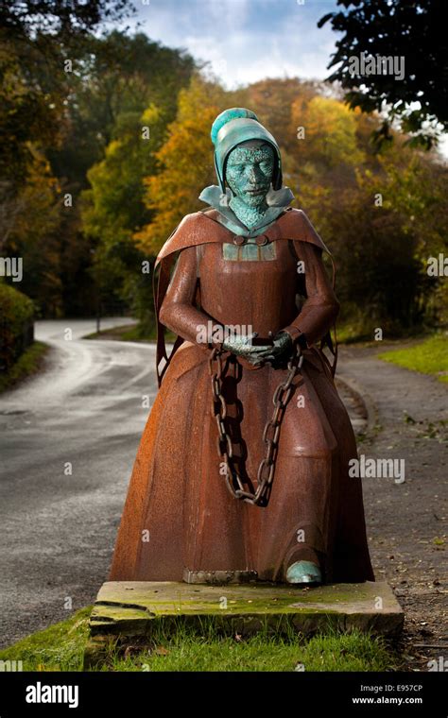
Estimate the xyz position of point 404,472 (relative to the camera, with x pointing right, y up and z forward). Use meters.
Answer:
(1.95, -1.24, 11.73)

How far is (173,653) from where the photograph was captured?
14.7ft

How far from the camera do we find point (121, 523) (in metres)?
5.54

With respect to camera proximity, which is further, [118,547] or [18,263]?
[18,263]

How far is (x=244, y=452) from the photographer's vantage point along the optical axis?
520 centimetres

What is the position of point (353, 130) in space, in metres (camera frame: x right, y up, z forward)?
(7.05, 12.47, 59.06)

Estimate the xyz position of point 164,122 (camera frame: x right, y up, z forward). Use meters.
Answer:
(-2.97, 11.90, 54.34)

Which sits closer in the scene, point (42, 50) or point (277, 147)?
point (277, 147)

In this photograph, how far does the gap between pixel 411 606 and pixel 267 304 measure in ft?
6.57

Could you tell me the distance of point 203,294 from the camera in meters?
5.41

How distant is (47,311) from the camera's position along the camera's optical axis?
69.1 metres

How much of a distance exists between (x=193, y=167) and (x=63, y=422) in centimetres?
2650

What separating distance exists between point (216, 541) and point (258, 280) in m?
1.28

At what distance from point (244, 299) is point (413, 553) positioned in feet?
11.0

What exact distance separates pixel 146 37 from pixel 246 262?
68.2m

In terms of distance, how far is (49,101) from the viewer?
24031 mm

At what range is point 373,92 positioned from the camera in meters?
14.0

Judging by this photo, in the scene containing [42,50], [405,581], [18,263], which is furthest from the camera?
[18,263]

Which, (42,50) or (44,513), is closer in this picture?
(44,513)

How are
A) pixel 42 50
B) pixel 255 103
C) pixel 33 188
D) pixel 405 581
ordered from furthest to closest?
1. pixel 255 103
2. pixel 33 188
3. pixel 42 50
4. pixel 405 581

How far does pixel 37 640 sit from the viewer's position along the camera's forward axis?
5.95 metres

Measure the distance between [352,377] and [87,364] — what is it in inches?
379

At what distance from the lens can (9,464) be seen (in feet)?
42.8
